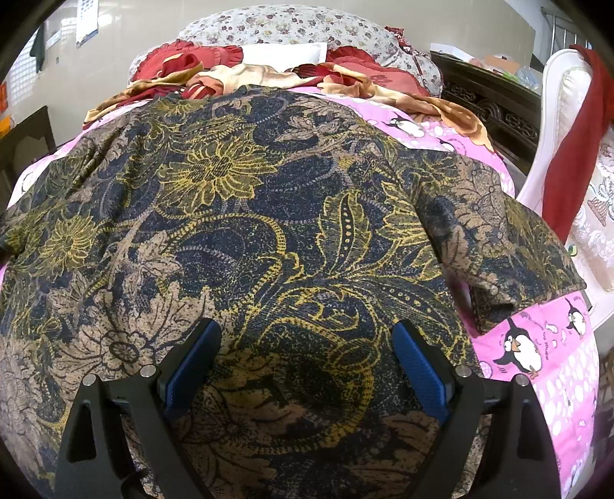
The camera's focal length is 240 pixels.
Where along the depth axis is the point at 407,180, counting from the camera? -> approx. 6.1 inches
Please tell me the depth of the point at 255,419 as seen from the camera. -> approx. 3.0 inches
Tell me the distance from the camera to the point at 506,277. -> approx. 3.8 inches
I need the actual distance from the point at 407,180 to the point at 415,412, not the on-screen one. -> approx. 5.8 inches
